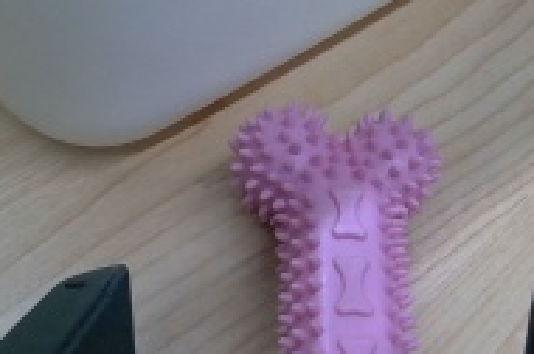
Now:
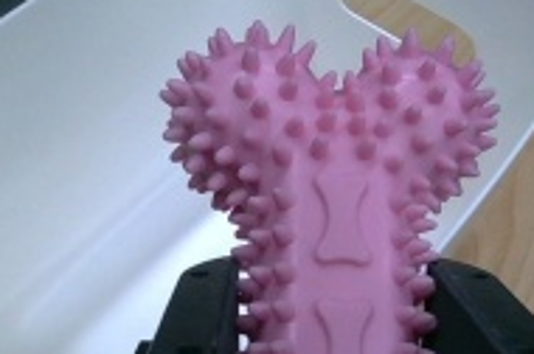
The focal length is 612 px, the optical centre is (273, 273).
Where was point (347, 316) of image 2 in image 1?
moved
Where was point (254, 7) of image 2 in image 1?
out of view
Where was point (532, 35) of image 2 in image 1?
out of view
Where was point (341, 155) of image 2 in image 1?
moved
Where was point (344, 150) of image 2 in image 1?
moved
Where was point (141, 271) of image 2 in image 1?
out of view
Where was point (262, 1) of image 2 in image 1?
out of view
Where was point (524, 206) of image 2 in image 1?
out of view
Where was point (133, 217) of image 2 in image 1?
out of view
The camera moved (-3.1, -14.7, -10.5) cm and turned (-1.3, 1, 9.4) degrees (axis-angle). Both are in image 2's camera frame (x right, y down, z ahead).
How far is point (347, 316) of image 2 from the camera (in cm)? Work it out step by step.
Match in image 1: it moved, so can't triangulate
Depth ~ 7.9 cm
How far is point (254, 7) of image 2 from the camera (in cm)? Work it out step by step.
Match in image 1: out of view, so can't triangulate
Depth ~ 33.3 cm
